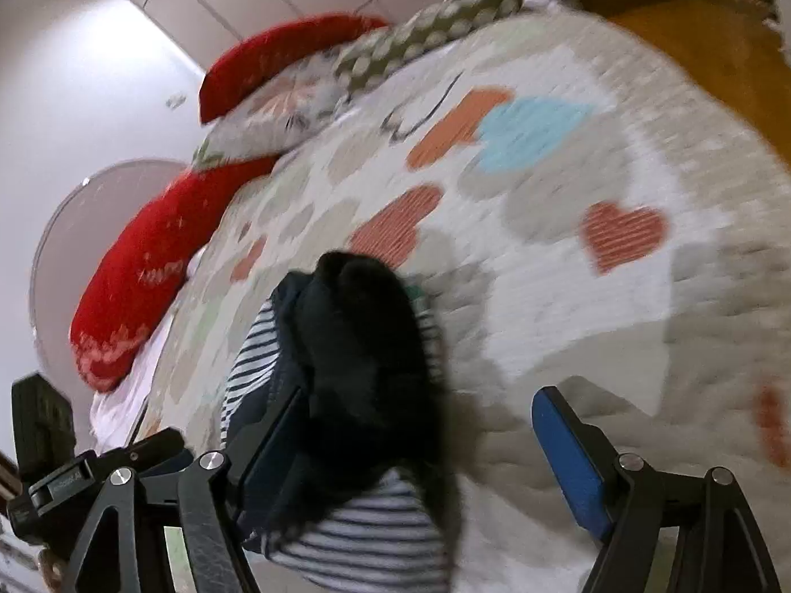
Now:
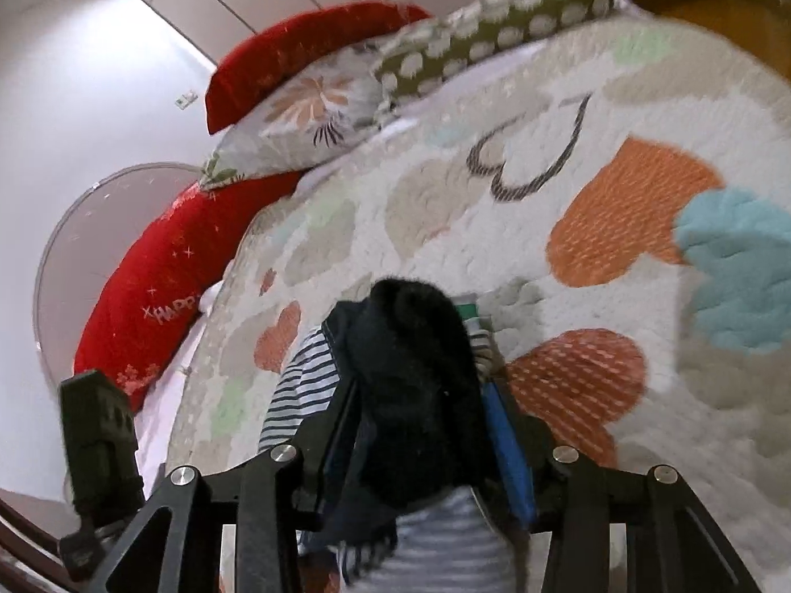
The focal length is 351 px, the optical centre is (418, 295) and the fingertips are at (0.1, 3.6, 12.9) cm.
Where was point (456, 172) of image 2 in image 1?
[373, 133]
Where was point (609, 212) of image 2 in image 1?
[446, 130]
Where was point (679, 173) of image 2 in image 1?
[491, 99]
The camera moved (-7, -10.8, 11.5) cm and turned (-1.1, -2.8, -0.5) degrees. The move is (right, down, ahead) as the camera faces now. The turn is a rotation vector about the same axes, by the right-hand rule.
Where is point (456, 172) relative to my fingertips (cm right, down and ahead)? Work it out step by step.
In image 1: (373, 133)
Lens distortion: too large to triangulate
Estimated depth ≈ 30.4 cm
Right of the camera ≈ 3.5 cm
Down from the camera ≈ -11.2 cm
From the fingertips = (right, down, depth) − fingertips = (3.5, -11.2, 30.4) − (0.1, 3.6, 12.9) = (3.4, -14.8, 17.5) cm
Between the fingers? no
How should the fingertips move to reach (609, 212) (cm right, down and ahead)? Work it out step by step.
In image 1: (446, 130)
Lens distortion: too large to triangulate
Estimated depth ≈ 17.6 cm
Right of the camera ≈ 11.0 cm
Down from the camera ≈ -4.8 cm
From the fingertips = (right, down, depth) − fingertips = (11.0, -4.8, 17.6) − (0.1, 3.6, 12.9) = (10.9, -8.4, 4.7) cm
Between the fingers? no
